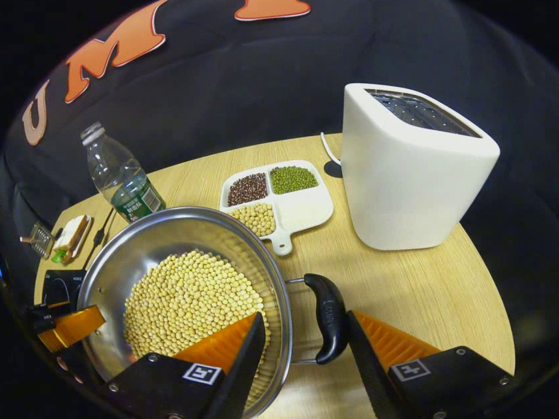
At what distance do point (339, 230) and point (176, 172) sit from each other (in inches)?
17.01

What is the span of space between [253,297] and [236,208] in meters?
0.168

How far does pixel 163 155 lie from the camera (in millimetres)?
536

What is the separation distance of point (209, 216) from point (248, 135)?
0.386m

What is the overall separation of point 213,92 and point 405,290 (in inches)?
22.83

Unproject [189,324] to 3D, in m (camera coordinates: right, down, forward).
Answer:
(-0.105, 0.141, 0.190)

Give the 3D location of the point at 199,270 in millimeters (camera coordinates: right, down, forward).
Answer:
(-101, 83, 239)

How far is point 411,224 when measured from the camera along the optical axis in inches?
7.41

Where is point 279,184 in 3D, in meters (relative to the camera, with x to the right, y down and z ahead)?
(0.000, -0.047, 0.353)

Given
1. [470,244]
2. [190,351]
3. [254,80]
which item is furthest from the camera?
[254,80]

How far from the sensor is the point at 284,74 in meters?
0.414

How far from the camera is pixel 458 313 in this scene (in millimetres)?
149

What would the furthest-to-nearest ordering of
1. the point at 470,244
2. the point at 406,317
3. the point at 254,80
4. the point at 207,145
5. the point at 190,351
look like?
the point at 207,145, the point at 254,80, the point at 470,244, the point at 406,317, the point at 190,351

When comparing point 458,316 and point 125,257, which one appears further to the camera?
point 125,257

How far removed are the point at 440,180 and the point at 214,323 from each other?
0.271 meters

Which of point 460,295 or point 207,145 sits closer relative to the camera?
point 460,295

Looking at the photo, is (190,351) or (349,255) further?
(349,255)

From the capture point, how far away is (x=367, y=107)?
17.5 cm

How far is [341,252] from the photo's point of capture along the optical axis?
250 millimetres

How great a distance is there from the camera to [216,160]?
50.1 cm

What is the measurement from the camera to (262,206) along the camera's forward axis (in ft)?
1.038

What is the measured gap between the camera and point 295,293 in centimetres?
22.2

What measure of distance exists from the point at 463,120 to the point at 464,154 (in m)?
0.084
